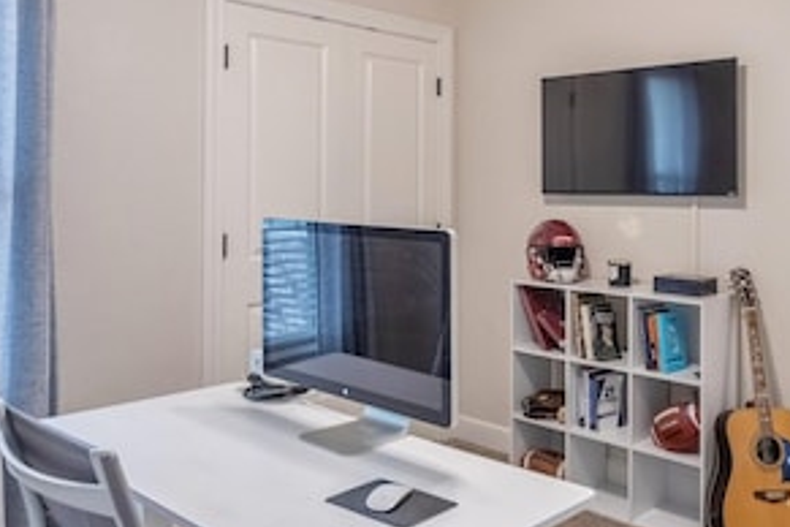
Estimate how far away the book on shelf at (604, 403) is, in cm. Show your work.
Edges: (601, 369), (601, 429)
Actual span ≈ 23.3 cm
Span in pixels = 429 − 369 = 60 px
Focal length ≈ 790 px
Depth = focal length × actual span / span in pixels = 790 × 23.3 / 60 = 306.8 cm
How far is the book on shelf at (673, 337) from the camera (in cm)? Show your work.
Edges: (671, 310), (675, 372)
Actual span ≈ 23.1 cm
Span in pixels = √((675 − 671)² + (372 − 310)²) = 62 px
Depth = focal length × actual span / span in pixels = 790 × 23.1 / 62 = 294.3 cm
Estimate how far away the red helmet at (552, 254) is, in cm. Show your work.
Edges: (555, 218), (555, 281)
Actual span ≈ 26.7 cm
Span in pixels = 281 − 218 = 63 px
Depth = focal length × actual span / span in pixels = 790 × 26.7 / 63 = 334.8 cm
